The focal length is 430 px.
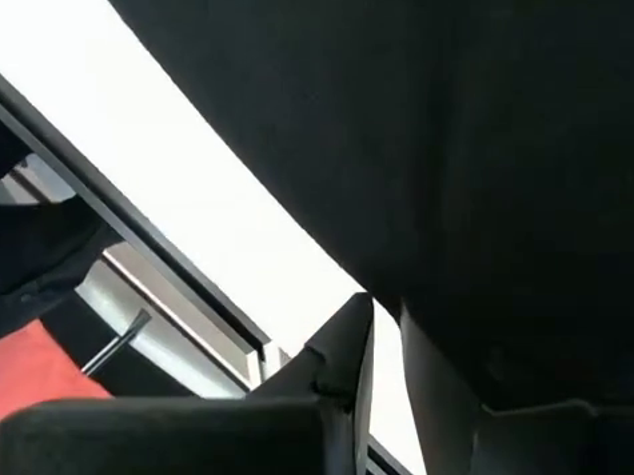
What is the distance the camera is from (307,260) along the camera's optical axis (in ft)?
0.42

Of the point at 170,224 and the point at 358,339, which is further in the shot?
the point at 170,224

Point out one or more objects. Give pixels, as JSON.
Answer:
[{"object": "long black cloth", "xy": [555, 183]}]

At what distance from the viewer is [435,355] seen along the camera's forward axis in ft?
0.25

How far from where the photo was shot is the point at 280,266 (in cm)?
13.3

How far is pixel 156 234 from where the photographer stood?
5.70 inches

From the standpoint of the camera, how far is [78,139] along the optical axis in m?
0.14

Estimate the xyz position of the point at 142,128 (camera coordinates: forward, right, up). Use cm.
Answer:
(12.6, -5.0, 3.1)

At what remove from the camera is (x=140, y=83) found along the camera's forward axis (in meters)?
0.12

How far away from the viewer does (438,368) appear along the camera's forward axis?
0.246 feet

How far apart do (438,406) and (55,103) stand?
0.444ft

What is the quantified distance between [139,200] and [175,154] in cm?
2.6

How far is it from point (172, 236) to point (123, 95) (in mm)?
46

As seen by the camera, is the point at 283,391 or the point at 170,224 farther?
the point at 170,224

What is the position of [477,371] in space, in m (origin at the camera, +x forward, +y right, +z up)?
(0.065, 0.025, -0.021)

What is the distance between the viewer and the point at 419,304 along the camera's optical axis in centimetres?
9.8
